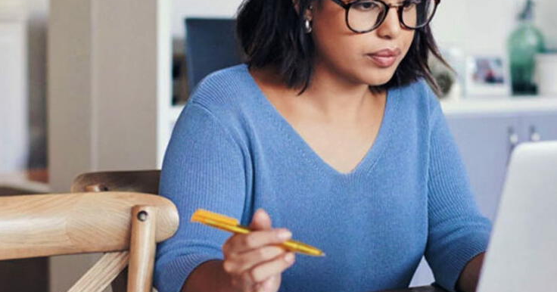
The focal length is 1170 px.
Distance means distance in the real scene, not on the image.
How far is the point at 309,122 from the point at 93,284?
1.46 feet

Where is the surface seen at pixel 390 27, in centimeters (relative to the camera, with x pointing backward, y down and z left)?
(-161, -16, -15)

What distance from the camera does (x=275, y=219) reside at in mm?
1667

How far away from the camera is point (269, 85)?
173cm

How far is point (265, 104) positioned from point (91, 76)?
1.53 m

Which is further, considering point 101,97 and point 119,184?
point 101,97

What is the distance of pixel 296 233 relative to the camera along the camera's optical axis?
5.51 feet

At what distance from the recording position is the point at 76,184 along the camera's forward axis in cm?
161

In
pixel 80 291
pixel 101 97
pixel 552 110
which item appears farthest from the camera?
pixel 552 110

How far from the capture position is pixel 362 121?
1770mm

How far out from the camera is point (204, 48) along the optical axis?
3.25 m

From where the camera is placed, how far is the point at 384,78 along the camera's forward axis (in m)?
1.65

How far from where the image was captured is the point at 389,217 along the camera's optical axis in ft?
5.67

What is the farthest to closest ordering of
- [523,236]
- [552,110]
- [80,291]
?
[552,110] > [80,291] > [523,236]

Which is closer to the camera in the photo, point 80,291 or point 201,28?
point 80,291

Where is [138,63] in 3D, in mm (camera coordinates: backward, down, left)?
(-3023, -211, 360)

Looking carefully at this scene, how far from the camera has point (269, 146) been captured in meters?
1.66

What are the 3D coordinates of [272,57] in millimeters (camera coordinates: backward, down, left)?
(-1759, -132, 8)

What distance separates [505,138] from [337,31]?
210 centimetres

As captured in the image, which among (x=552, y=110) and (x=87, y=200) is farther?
(x=552, y=110)

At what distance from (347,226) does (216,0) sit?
207 centimetres

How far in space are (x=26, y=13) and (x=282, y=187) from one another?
502 centimetres

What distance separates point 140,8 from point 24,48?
362 cm
